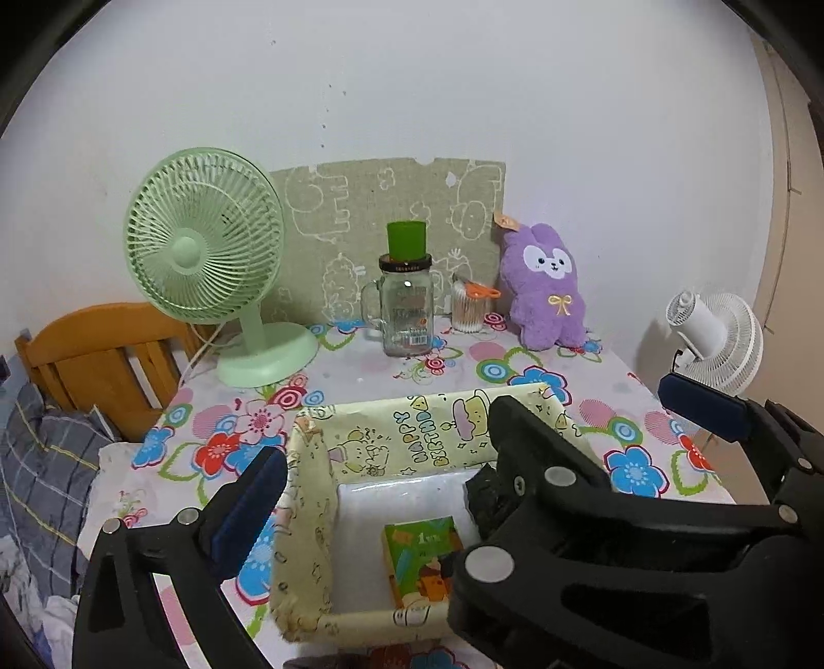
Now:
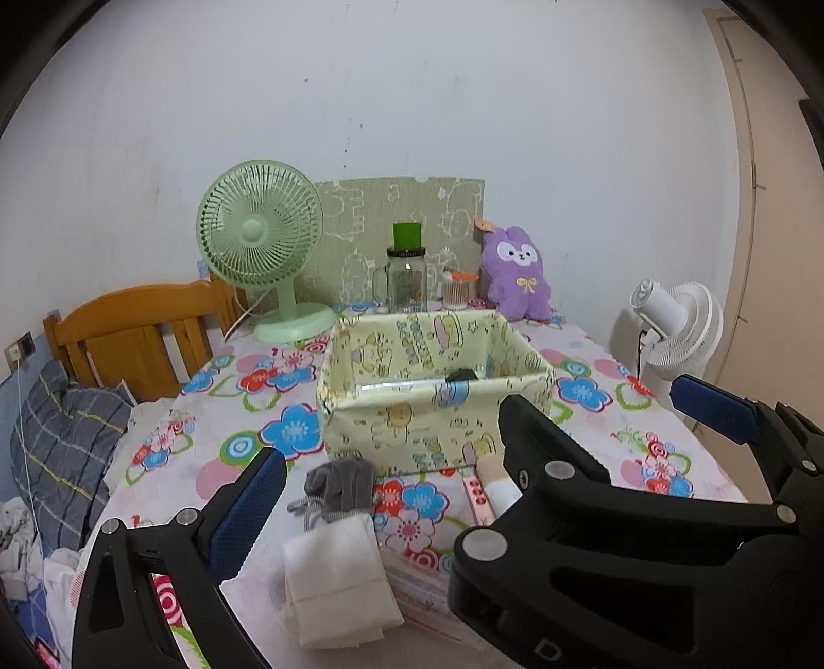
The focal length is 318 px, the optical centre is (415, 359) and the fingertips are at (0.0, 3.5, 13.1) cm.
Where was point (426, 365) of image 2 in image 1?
[438, 461]
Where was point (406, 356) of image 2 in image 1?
[409, 453]
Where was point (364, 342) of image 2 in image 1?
[346, 440]
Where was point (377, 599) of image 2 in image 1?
out of view
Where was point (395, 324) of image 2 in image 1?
[393, 416]
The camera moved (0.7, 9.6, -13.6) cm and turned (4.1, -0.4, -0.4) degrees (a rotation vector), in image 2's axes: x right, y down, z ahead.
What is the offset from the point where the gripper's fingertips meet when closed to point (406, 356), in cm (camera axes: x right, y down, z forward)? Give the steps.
Match in image 1: (409, 453)
Lens distortion: small
Corrected for the turn = (409, 453) rotated by (-4.1, 0.4, 0.4) degrees = (410, 478)
Parallax in y = 478 - 356 = 122 px
Pixels from centre = 478 - 359 = 119 px
Depth = (focal length · move down - pixels from centre · move ahead) / parallax = (318 · 9.6 - 119 · (-13.6)) / 122 = (3052.8 - (-1618.4)) / 122 = 4671.2 / 122 = 38.3 cm
Right of the camera = (x - centre x) · depth / focal length = (406 - 415) · 38.3 / 318 = -1.1 cm
Down from the camera = (y - centre y) · depth / focal length = (356 - 359) · 38.3 / 318 = -0.4 cm
From the fingertips = (right, down, depth) - fingertips = (-1.1, -0.4, 38.3) - (0.0, 3.5, 13.1) = (-1.1, -3.9, 25.2) cm
Would closing now pinch that exact spot? no
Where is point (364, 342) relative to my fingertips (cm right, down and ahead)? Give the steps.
Match in image 1: (346, 440)
Lens distortion: small
Corrected for the turn = (346, 440) rotated by (-4.1, 0.4, 0.4) degrees = (346, 464)
Parallax in y = 464 - 342 = 122 px
Pixels from centre = 464 - 359 = 105 px
Depth = (focal length · move down - pixels from centre · move ahead) / parallax = (318 · 9.6 - 105 · (-13.6)) / 122 = (3052.8 - (-1428)) / 122 = 4480.8 / 122 = 36.7 cm
Right of the camera = (x - centre x) · depth / focal length = (364 - 415) · 36.7 / 318 = -5.9 cm
Down from the camera = (y - centre y) · depth / focal length = (342 - 359) · 36.7 / 318 = -2.0 cm
From the fingertips = (right, down, depth) - fingertips = (-5.9, -2.0, 36.7) - (0.0, 3.5, 13.1) = (-5.9, -5.5, 23.6) cm
Would closing now pinch that exact spot? no
